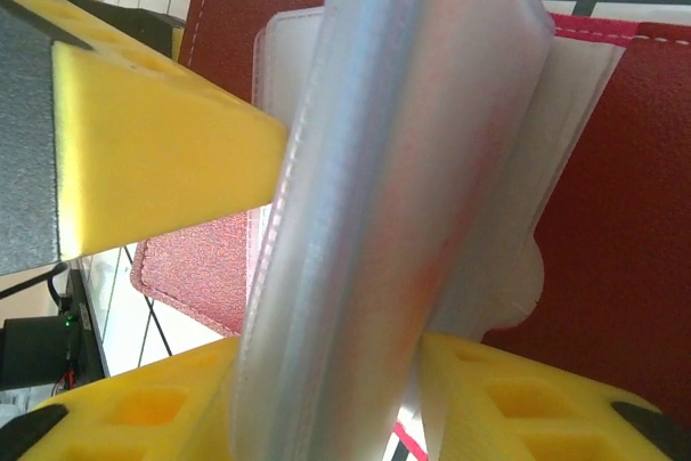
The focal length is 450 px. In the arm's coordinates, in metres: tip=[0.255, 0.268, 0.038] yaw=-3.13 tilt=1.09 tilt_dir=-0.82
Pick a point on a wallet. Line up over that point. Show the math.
Wallet: pixel (608, 321)
Going straight down, the gripper lands at: (429, 348)
Gap right in the image ≈ 0.042 m
Gap up in the image ≈ 0.008 m
Image right, in the arm's axes = (cos(yaw), sin(yaw)) = (cos(-3.13), sin(-3.13)) = (-1.000, -0.012)
Image up, in the arm's axes = (-sin(yaw), cos(yaw)) = (0.012, -1.000)
Move = gap right × image right + gap up × image up = 0.042 × (-1.000, -0.012) + 0.008 × (0.012, -1.000) = (-0.042, -0.009) m
Target = tip + move = (0.255, 0.268) + (-0.042, -0.009) = (0.213, 0.259) m
Length of the move = √((-0.042)² + (-0.009)²) = 0.043 m
Lined up to begin with (within 0.02 m)? 0.043 ≥ 0.02, so no
